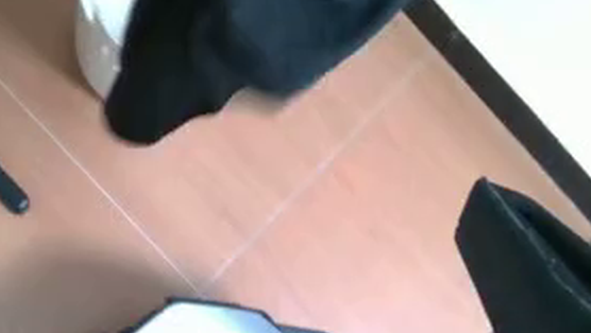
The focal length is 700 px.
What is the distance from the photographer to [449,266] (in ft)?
5.083

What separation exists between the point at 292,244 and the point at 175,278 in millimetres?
255

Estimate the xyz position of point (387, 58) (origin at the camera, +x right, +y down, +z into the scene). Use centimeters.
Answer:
(19.6, -23.7, 162.7)

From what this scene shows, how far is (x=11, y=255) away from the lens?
1161 mm

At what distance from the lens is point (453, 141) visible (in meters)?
1.636

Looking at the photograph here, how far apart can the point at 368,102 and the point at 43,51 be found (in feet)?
2.287

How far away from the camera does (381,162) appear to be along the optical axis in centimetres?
154.6

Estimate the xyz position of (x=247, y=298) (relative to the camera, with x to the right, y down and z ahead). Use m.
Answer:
(-0.092, 0.254, 1.335)

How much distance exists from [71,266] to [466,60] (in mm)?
982

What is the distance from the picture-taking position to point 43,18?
1304mm

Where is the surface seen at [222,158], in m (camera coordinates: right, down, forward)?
(-0.147, -0.017, 1.391)

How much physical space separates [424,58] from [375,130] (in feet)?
0.740

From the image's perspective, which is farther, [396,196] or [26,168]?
[396,196]

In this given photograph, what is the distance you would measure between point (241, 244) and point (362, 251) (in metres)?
0.266

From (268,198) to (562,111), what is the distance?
25.83 inches

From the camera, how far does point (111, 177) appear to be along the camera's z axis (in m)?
1.280

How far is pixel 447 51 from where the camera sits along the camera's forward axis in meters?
1.671

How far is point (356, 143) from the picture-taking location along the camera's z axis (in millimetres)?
1533

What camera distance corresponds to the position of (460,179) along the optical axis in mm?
1624

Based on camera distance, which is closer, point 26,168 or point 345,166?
point 26,168
